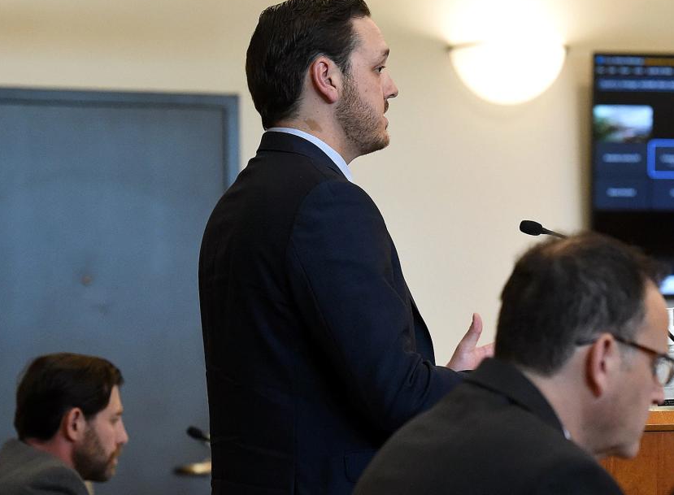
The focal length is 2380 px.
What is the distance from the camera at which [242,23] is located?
8.89 m

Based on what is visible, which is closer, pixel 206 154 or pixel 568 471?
pixel 568 471

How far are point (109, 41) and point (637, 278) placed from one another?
20.3 feet

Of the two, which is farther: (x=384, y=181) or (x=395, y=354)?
(x=384, y=181)

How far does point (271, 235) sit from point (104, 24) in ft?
16.6

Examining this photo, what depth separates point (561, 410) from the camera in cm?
265

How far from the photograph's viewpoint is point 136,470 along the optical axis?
8.50 meters

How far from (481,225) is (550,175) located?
1.14 feet

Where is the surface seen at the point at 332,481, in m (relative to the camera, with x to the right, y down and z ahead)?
(-0.01, 0.36, 3.67)

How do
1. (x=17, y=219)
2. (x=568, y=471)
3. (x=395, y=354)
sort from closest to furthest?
(x=568, y=471) < (x=395, y=354) < (x=17, y=219)

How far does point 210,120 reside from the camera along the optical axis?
880 cm

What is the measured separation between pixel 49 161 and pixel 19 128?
0.16 meters

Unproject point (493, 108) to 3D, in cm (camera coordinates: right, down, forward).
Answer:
(61, -54, 931)

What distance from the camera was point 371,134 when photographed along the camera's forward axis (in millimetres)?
4095

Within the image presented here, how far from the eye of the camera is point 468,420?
8.41 feet

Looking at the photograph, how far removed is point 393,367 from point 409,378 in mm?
34

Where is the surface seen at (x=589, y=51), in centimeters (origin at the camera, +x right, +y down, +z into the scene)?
(101, -78, 947)

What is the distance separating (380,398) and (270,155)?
604 millimetres

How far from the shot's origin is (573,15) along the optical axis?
9450 mm

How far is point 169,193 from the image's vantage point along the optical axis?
28.5 ft

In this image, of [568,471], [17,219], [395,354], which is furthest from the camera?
[17,219]

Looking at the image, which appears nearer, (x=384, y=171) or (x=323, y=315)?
(x=323, y=315)

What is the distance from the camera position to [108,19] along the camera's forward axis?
8718mm
